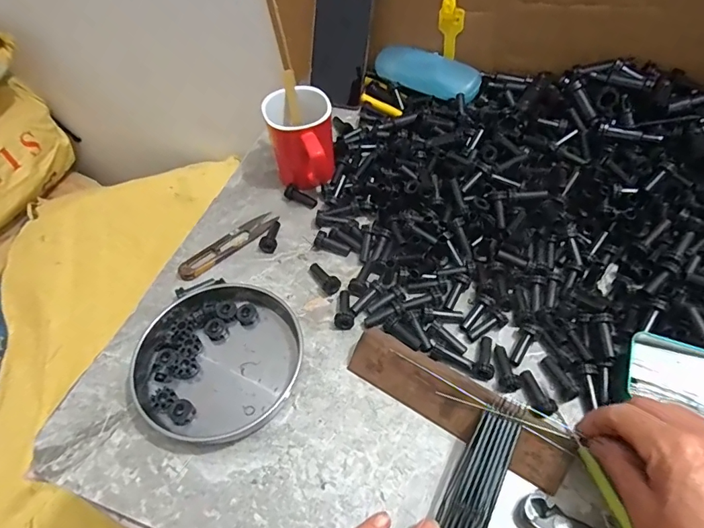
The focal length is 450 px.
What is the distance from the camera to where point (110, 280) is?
2.926ft

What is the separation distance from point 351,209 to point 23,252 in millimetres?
743

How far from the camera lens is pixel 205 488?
1.131ft

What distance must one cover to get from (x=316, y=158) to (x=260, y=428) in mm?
263

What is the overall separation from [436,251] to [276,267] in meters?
0.17

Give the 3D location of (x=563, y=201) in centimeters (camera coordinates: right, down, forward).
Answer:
(22.1, -6.6, 46.7)

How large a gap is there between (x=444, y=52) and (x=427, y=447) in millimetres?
517

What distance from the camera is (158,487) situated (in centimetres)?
34.9

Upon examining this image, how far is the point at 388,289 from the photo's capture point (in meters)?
0.43

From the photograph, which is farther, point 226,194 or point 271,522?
point 226,194

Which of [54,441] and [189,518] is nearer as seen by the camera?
[189,518]

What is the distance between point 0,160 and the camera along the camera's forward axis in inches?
37.47

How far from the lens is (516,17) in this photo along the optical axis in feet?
1.85

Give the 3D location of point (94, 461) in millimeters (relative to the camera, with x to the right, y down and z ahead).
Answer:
(-208, 160, 364)

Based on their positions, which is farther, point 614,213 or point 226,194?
point 226,194

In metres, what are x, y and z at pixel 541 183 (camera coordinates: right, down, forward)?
(0.199, -0.085, 0.469)

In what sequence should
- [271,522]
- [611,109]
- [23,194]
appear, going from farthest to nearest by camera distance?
[23,194] → [611,109] → [271,522]

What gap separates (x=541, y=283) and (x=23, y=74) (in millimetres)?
1183

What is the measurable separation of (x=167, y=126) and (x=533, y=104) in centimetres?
106.0

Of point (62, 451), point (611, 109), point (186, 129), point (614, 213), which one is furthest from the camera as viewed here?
point (186, 129)

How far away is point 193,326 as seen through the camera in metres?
0.42

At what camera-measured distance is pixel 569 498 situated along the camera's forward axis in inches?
12.99

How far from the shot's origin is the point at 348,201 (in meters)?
0.51
